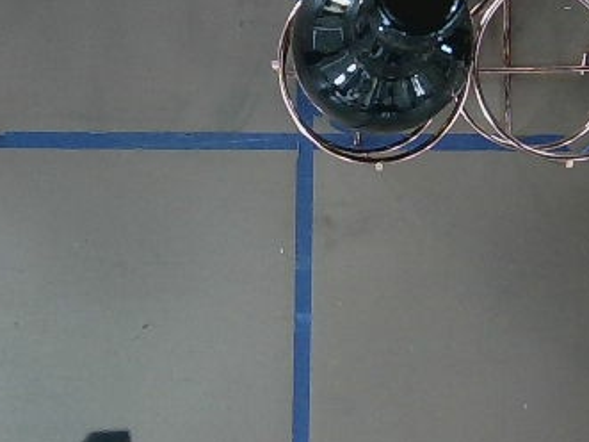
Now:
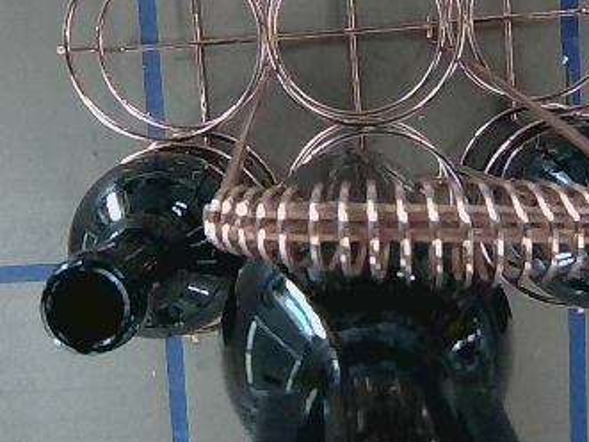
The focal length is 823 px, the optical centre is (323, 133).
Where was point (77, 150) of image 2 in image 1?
[224, 18]
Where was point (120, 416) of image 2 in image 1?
[242, 294]
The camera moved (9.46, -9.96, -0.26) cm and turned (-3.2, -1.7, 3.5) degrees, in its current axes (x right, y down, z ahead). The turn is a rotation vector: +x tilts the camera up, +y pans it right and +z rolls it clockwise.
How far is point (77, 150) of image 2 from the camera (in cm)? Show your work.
Match in image 1: (224, 18)
Lens distortion: small
Without the rotation = (224, 18) rotated by (3.2, 1.7, -3.5) degrees = (240, -23)
Disparity in y = -23 − 150 = -173 px
Pixels from centre = -23 − 133 = -156 px
Depth = (focal length × move down − pixels from centre × move ahead) / disparity = (823 × (-9.96) − (-156) × (-0.26)) / (-173) = (-8197.08 − 40.56) / (-173) = -8237.64 / (-173) = 47.6 cm
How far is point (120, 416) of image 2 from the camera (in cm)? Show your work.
Match in image 1: (242, 294)
Lens distortion: small
Without the rotation = (242, 294) rotated by (3.2, 1.7, -3.5) degrees = (276, 250)
Disparity in y = 250 − 416 = -166 px
Pixels from centre = 250 − 133 = 117 px
Depth = (focal length × move down − pixels from centre × move ahead) / disparity = (823 × (-9.96) − 117 × (-0.26)) / (-166) = (-8197.08 − (-30.42)) / (-166) = -8166.66 / (-166) = 49.2 cm
